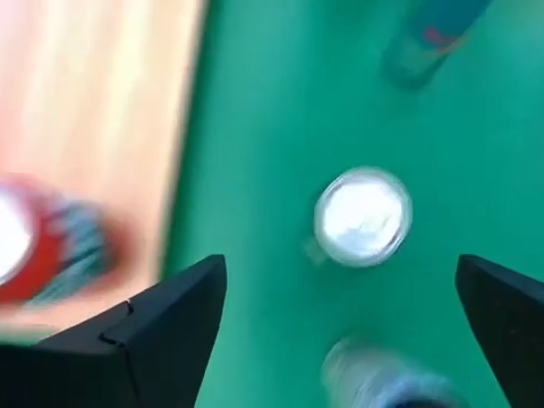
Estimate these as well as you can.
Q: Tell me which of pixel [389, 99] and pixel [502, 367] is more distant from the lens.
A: Pixel [389, 99] is farther.
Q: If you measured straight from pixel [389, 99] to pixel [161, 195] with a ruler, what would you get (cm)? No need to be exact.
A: ~24 centimetres
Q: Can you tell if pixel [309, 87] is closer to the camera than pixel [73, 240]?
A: No
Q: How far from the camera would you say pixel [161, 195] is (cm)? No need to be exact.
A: I'd say 30 centimetres.
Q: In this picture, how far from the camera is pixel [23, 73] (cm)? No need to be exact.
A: Roughly 31 centimetres from the viewpoint.
